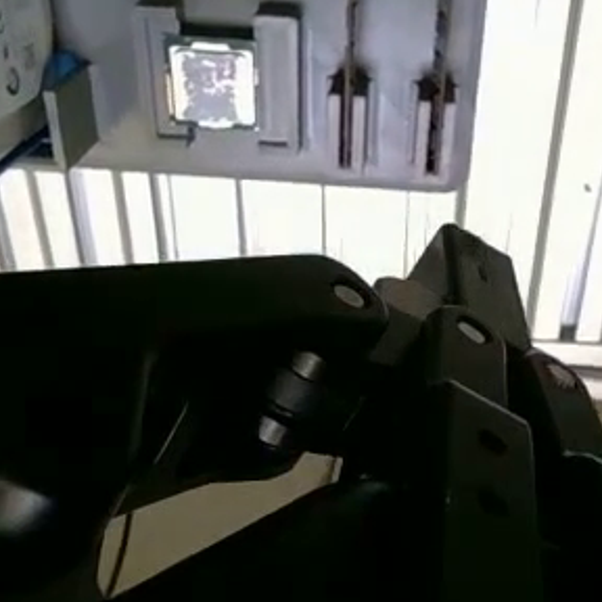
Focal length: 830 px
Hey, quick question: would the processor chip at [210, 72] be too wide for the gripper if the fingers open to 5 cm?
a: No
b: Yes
a
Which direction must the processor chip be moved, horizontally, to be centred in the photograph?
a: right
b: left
a
